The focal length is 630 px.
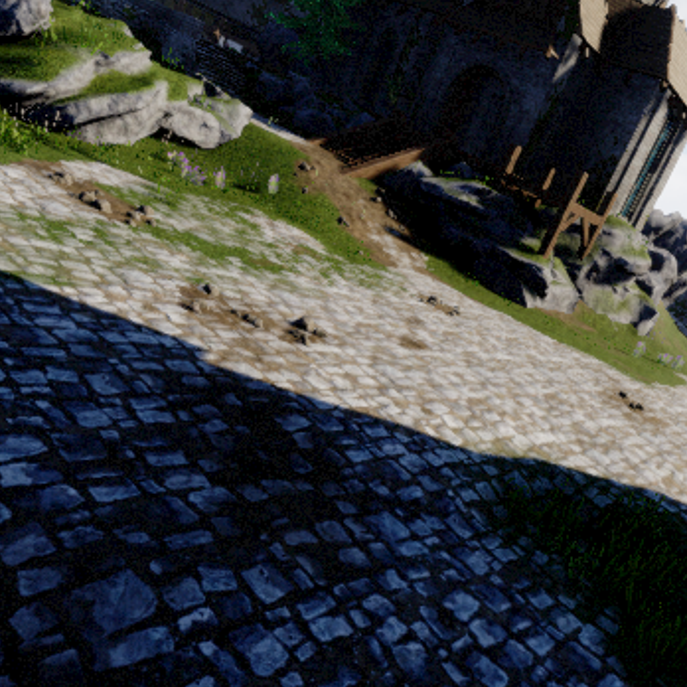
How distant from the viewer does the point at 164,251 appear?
11436mm

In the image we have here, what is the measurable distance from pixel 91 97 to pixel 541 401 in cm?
1363

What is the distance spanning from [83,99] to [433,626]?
54.0ft

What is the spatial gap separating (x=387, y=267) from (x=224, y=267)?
745 centimetres

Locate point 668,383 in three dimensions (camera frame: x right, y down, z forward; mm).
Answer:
(10636, 1301, 19179)

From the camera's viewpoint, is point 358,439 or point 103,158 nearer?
point 358,439

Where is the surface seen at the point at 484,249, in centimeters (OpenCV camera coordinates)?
(505, -329, 2194)

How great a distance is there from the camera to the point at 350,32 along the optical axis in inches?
1463

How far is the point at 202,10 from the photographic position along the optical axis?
54.3 metres

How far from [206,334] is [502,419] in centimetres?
468

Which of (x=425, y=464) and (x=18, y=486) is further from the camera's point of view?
(x=425, y=464)

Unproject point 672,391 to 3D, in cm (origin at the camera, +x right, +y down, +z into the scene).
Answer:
(1013, 147, 1802)

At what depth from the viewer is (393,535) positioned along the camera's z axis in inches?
243

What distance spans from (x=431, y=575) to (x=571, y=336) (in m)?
16.0

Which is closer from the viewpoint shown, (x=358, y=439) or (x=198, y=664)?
(x=198, y=664)

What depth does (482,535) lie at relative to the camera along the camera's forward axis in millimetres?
6932

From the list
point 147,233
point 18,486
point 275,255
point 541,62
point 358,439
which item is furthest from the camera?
point 541,62

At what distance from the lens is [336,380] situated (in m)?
8.89

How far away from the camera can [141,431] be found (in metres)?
6.14

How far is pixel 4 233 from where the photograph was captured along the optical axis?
938 centimetres

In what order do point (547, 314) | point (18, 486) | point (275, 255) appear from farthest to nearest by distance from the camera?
point (547, 314) > point (275, 255) > point (18, 486)

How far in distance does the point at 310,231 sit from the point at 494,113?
2264cm

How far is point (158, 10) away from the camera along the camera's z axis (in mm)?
33339
